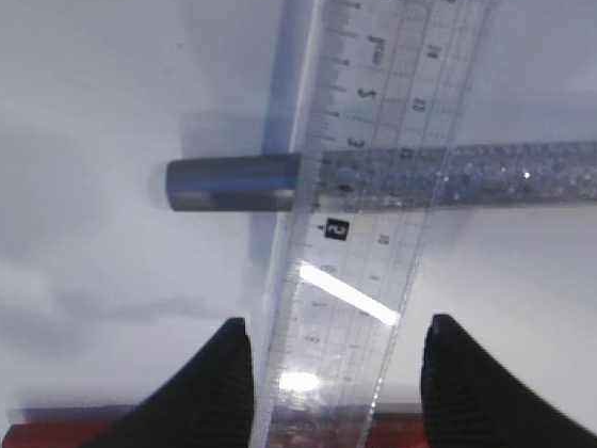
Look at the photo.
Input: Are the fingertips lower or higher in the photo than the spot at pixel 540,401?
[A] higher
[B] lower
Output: [A]
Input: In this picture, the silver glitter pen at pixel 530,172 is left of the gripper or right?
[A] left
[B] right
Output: [B]
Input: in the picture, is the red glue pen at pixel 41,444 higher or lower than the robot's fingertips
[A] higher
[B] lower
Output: [B]
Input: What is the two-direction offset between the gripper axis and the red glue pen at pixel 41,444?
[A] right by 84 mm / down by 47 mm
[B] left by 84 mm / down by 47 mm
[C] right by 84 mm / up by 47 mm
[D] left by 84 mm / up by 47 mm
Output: [B]
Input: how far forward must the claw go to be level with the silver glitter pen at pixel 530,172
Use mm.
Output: 6 mm
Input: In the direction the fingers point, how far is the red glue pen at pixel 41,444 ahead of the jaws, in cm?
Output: 1.3 cm
